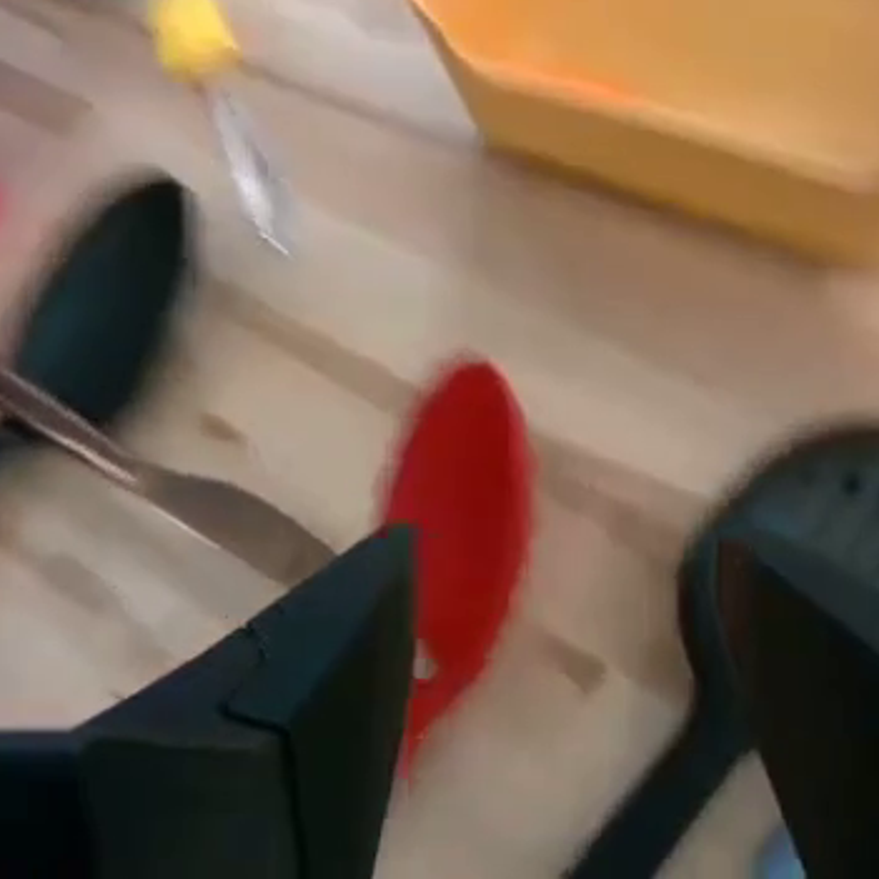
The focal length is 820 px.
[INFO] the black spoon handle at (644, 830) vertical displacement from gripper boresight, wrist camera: down 11 cm
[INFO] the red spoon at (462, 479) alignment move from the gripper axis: left 2 cm / down 3 cm
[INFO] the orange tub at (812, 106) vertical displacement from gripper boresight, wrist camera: up 6 cm
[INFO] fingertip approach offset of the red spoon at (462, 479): 10 cm
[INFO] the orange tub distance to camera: 29 cm
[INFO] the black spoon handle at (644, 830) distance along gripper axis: 6 cm
